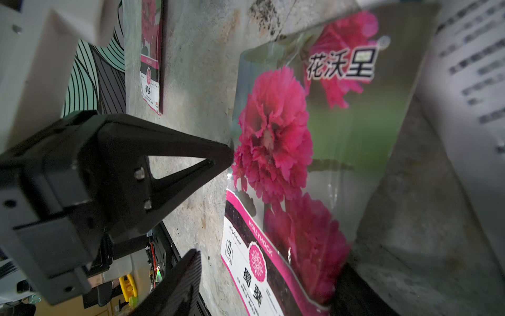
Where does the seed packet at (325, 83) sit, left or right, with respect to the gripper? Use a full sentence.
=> For alignment with the seed packet at (325, 83), the direction of travel is right.
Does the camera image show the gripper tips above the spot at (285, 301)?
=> Yes.
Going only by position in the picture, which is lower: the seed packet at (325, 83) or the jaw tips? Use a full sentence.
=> The jaw tips are lower in the picture.
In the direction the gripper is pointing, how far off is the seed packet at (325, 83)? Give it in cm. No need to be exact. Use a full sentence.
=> For the fingertips to be even with the seed packet at (325, 83), the arm must advance 2 cm.
